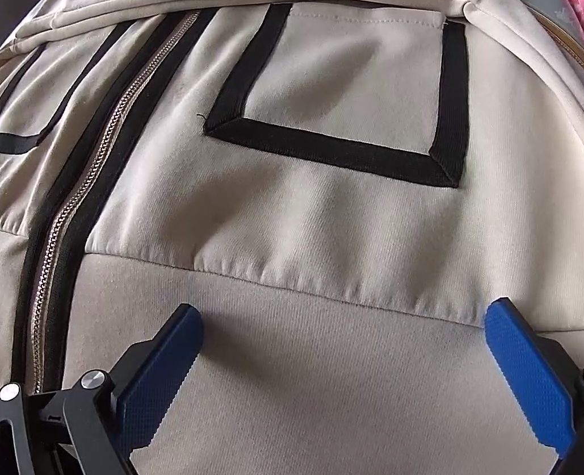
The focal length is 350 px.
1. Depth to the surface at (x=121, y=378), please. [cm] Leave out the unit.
7.5
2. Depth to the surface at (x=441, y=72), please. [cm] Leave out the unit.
15.1
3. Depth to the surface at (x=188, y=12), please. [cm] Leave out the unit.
20.2
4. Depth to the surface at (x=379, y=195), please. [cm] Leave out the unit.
13.4
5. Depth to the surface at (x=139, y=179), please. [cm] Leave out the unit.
14.4
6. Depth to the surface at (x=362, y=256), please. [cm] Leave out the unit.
12.5
